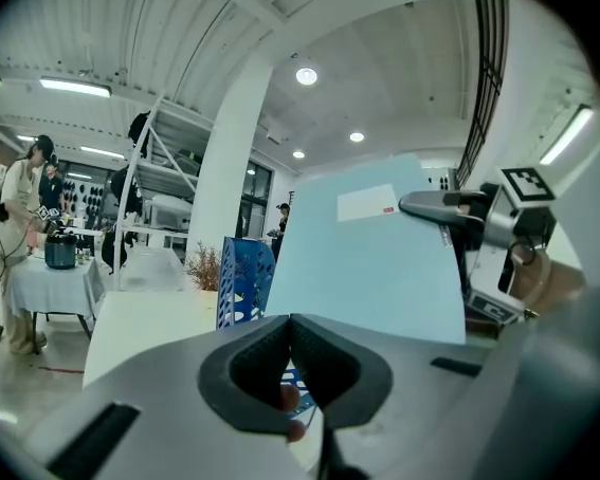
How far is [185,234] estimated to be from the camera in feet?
3.078

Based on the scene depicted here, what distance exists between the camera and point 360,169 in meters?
0.261

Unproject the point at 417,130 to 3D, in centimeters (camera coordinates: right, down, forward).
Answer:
(442.6, -397.7, 452.1)

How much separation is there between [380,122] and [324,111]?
2047 mm

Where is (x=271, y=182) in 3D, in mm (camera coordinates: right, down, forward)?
(-1360, -2804, 7367)

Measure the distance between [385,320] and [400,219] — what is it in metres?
0.127

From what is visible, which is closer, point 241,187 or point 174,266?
point 241,187

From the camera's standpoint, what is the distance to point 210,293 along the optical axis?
0.554m

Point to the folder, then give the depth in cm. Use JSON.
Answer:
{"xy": [369, 271], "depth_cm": 19.3}

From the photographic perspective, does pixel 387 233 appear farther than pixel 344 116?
No

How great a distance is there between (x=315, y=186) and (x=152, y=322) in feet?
2.061

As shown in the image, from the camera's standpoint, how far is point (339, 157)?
22.415 feet

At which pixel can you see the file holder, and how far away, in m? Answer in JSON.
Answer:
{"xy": [239, 281], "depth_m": 0.349}

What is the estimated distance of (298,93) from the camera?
12.811 ft

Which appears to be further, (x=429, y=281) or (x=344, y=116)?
(x=344, y=116)

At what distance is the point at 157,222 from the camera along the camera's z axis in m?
0.870

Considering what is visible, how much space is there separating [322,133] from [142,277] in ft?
22.838

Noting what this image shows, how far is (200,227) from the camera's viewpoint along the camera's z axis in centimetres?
85.5

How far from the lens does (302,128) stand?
5501 mm
